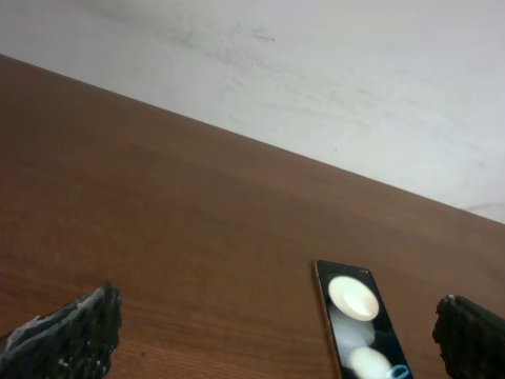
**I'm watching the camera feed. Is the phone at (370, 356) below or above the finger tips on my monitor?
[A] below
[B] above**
A

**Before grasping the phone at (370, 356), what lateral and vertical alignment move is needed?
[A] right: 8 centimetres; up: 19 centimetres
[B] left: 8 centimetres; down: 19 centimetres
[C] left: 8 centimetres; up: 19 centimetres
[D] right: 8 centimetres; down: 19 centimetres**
D

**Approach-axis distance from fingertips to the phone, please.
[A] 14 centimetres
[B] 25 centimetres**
A

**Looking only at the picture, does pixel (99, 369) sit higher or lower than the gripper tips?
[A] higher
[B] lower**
B

